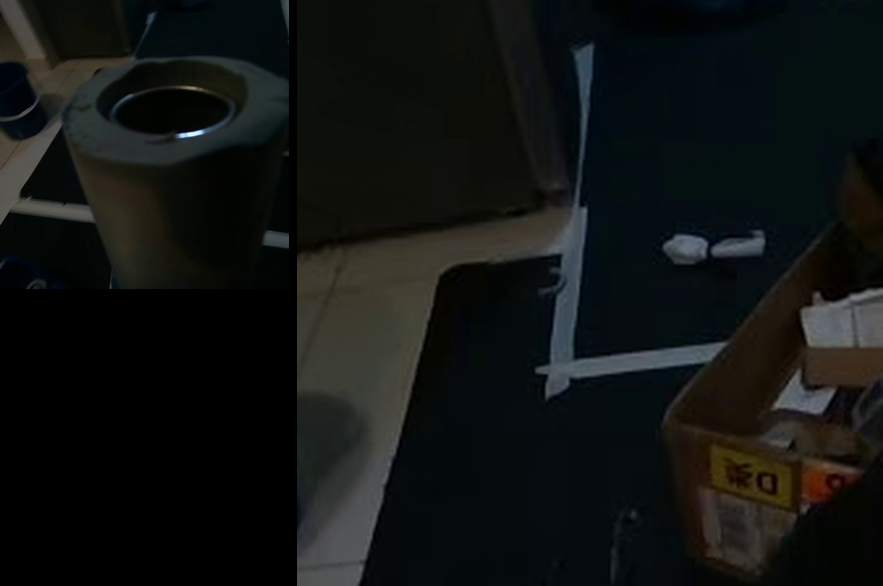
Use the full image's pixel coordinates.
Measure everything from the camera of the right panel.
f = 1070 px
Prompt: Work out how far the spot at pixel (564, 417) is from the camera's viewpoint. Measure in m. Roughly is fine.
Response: 1.3 m

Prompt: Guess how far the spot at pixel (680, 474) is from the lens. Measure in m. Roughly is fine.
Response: 1.0 m

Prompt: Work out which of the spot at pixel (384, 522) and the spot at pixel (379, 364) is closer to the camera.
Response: the spot at pixel (384, 522)

